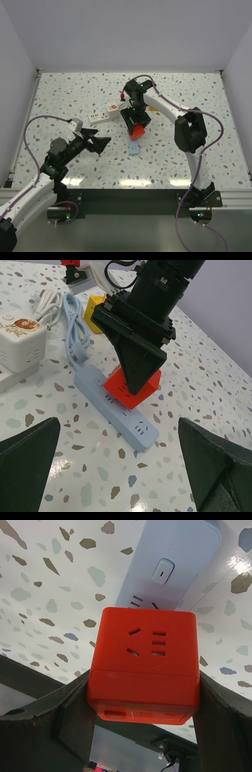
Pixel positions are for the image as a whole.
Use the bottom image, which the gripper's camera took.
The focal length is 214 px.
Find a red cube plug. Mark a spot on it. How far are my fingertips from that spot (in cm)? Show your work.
Where the fingertips would meet: pixel (144, 671), depth ~ 14.9 cm
Red cube plug: pixel (144, 658), depth ~ 11.6 cm
Ahead = object depth - fingertip depth = 11.6 - 14.9 = -3.3 cm
Right of the fingertips ~ 0.0 cm
Down from the fingertips ~ -1.1 cm
Distance = sqrt(ahead**2 + right**2 + down**2) = sqrt((-3.3)**2 + 0.0**2 + (-1.1)**2) = 3.5 cm
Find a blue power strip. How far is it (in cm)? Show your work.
Position in the image: (177, 555)
Opposite edges: (136, 549), (199, 573)
Size in the image = sqrt((199 - 136)**2 + (573 - 549)**2) = 67 px
Actual size ~ 4.3 cm
Depth = focal length * actual size / size in the image = 214 * 4.3 / 67 = 13.7 cm
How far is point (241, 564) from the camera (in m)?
0.151
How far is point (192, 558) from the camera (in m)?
0.130
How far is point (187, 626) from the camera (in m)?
0.127
